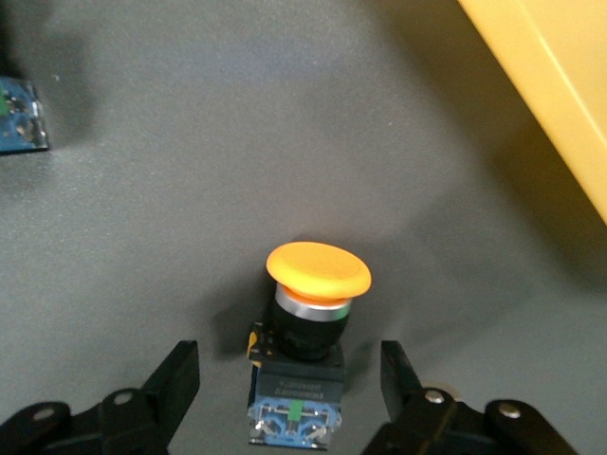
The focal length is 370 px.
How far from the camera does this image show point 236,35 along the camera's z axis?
133 mm

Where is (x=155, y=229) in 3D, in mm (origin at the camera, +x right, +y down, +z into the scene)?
(-61, 0, 148)

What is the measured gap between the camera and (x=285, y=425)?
0.470 ft

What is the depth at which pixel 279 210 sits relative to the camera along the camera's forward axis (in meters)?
0.151

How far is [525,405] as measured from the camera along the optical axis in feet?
0.335

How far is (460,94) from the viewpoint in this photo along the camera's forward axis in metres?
0.143

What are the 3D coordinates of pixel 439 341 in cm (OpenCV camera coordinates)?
(6.3, 5.3, 17.3)

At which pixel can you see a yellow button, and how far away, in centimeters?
(313,323), 13.4 centimeters

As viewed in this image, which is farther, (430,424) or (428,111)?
(428,111)

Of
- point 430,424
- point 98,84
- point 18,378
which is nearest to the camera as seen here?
point 430,424

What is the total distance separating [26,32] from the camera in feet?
0.416

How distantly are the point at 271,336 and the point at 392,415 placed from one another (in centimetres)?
5.4

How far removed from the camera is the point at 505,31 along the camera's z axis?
0.110 meters

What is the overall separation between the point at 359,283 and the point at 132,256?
93 mm

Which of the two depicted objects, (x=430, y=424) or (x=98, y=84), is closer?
(x=430, y=424)

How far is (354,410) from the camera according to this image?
17.9 cm

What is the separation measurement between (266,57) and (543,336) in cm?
17.9

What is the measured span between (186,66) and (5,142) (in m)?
0.063
